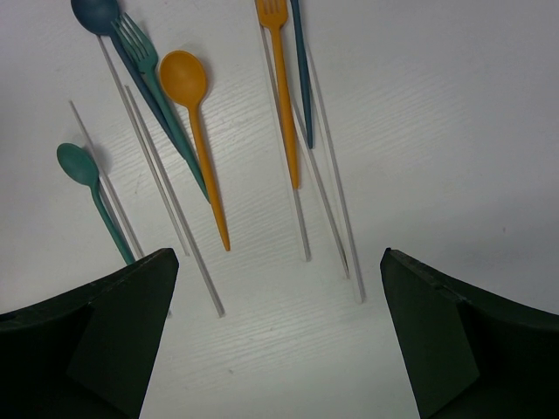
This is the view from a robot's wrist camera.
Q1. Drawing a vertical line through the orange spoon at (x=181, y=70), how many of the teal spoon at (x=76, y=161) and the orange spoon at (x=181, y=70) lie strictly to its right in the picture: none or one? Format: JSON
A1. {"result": "none"}

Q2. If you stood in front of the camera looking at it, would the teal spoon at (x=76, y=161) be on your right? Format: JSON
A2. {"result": "yes"}

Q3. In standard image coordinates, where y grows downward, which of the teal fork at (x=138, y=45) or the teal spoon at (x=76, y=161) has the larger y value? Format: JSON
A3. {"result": "the teal spoon"}

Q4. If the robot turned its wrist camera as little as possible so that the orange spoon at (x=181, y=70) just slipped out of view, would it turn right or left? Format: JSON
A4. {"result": "right"}

